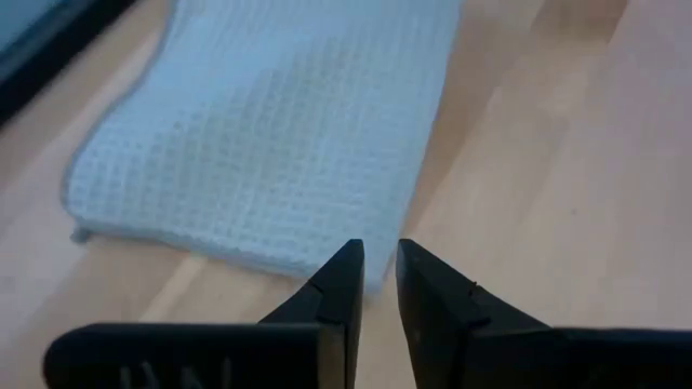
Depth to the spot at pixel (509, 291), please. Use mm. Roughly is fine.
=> approx. 176 mm
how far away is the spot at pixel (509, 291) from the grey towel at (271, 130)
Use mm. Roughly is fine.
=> approx. 153 mm
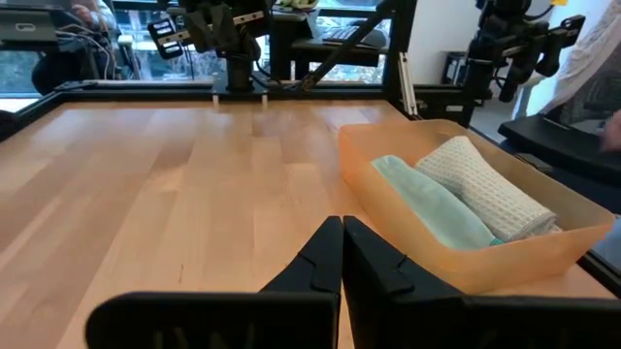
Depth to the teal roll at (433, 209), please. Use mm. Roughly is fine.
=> approx. 338 mm
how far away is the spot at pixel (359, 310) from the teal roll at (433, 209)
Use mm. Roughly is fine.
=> approx. 285 mm
